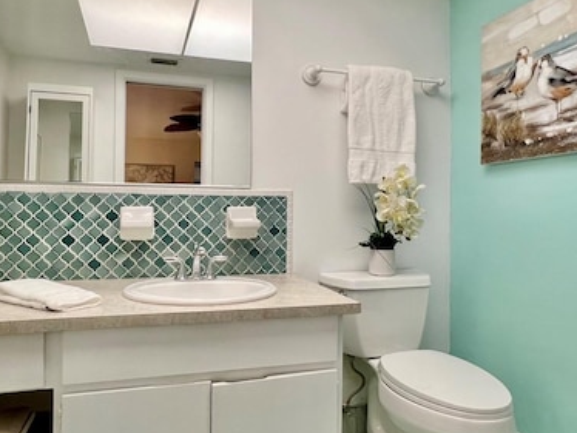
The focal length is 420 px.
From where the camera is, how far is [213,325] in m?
1.14

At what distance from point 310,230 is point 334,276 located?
9.0 inches

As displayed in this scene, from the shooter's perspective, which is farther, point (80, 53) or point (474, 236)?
point (474, 236)

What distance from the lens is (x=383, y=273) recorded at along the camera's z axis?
178cm

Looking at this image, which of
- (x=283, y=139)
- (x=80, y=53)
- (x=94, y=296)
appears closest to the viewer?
(x=94, y=296)

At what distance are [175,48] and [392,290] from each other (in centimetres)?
131

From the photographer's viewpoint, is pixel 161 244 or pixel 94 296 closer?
pixel 94 296

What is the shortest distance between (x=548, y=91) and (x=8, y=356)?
74.5 inches

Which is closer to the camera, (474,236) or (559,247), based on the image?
(559,247)

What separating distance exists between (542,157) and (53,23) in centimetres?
188

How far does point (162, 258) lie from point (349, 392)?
1022 millimetres

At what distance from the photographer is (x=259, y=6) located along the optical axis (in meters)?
1.75

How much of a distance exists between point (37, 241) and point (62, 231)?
89 mm

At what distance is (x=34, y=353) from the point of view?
1.00 meters

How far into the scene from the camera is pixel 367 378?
1.89 meters

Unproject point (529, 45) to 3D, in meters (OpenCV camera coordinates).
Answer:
(0.89, -0.65, 1.64)

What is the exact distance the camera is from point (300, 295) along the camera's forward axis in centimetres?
135

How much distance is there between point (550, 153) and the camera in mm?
1579

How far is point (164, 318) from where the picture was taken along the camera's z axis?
3.49ft

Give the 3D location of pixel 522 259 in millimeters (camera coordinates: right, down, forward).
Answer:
(908, 167, 1737)

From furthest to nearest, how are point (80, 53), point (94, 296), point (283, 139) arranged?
point (283, 139) > point (80, 53) > point (94, 296)

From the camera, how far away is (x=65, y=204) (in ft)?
4.89

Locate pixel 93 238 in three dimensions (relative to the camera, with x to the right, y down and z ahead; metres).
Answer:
(-0.74, 0.08, 1.52)
